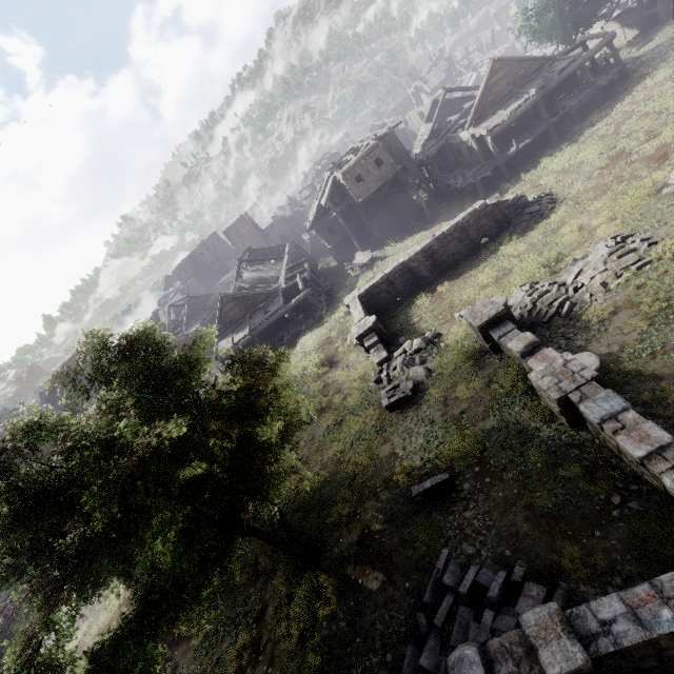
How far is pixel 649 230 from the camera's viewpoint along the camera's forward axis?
43.6ft

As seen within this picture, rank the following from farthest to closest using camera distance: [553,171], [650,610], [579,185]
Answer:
[553,171] > [579,185] > [650,610]

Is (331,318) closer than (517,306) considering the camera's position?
No

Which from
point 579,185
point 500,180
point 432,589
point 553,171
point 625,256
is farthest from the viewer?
point 500,180

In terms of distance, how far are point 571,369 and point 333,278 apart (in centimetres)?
3143

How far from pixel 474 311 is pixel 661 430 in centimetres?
759

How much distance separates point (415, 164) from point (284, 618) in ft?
122

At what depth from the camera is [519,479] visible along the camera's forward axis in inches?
377

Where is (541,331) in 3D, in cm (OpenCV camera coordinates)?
(810, -23, 1333)

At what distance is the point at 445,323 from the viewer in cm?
1803

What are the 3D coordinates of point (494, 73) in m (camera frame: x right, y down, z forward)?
(13.01, -21.80, 27.84)

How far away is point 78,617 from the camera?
17.7 meters

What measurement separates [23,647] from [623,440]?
12657 mm

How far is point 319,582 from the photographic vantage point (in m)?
10.4

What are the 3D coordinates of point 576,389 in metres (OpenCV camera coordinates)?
(6.43, 1.40, 9.05)

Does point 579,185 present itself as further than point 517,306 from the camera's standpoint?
Yes

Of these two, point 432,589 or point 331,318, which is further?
point 331,318

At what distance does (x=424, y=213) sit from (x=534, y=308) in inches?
859

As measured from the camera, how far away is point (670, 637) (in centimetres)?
472

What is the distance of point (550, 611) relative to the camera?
5.32m

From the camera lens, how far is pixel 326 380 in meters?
21.0

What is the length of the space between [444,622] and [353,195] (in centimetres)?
3232

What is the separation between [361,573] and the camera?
1001cm
